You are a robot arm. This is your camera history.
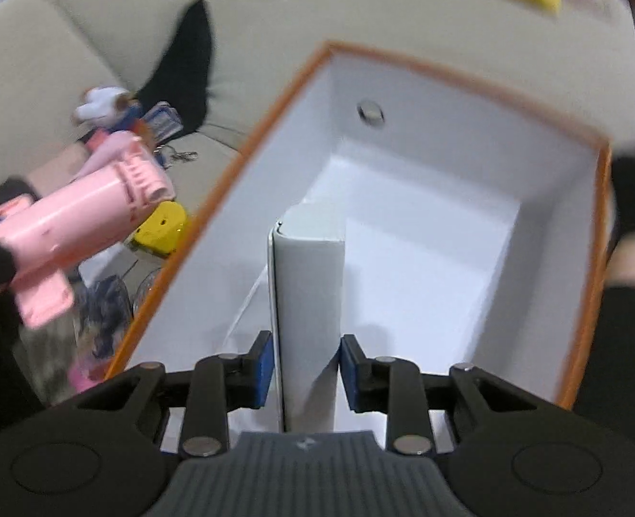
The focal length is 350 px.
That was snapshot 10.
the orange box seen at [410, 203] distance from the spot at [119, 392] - 0.30 m
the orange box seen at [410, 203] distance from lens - 0.33 m
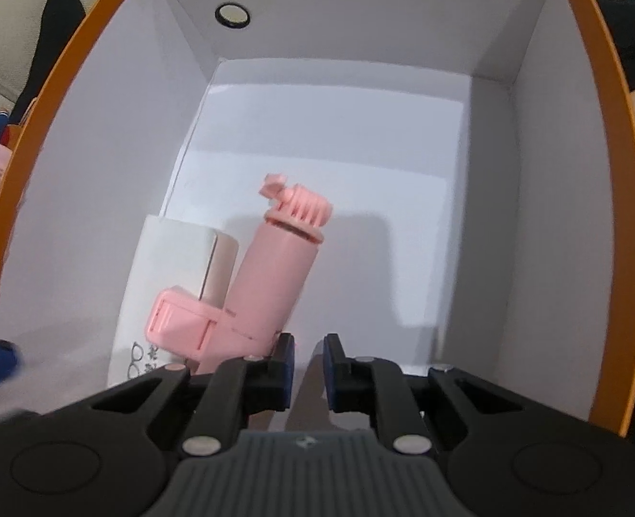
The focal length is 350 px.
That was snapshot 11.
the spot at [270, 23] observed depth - 0.20 m
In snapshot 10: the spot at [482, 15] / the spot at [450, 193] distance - 0.40 m
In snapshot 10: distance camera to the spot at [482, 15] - 0.47 m
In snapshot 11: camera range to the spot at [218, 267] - 0.21 m
